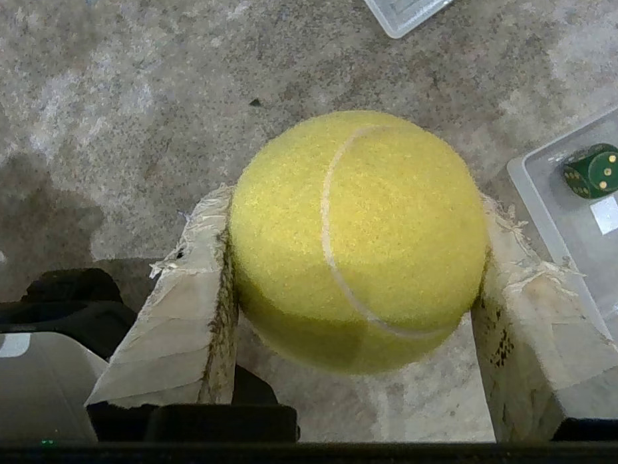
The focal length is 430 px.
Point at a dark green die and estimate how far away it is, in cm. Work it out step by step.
Location: (597, 171)
Opposite edges: (585, 149), (608, 195)
Size in pixels = √((608 − 585)² + (195 − 149)²) = 51 px
Physical size ≈ 5.6 cm
Depth = focal length × physical size ÷ size in pixels = 430 × 5.6 ÷ 51 = 47.2 cm
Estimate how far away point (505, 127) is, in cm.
52.3
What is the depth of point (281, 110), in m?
0.54
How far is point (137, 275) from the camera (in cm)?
57.9
